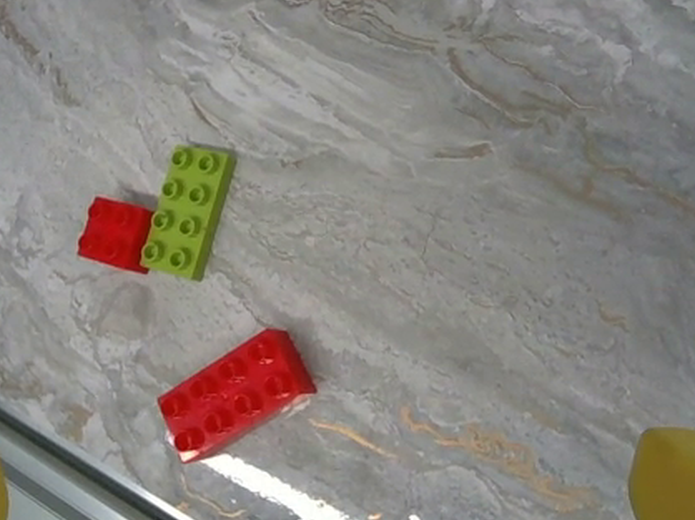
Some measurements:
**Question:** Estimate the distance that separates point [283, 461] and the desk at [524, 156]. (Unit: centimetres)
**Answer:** 17

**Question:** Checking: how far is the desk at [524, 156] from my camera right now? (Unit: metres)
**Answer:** 0.27

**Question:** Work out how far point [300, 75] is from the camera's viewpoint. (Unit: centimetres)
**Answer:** 32

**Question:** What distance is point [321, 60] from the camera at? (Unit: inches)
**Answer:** 12

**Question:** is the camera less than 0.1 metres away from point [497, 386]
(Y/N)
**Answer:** N

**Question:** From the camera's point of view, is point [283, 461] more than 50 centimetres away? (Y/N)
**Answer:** N

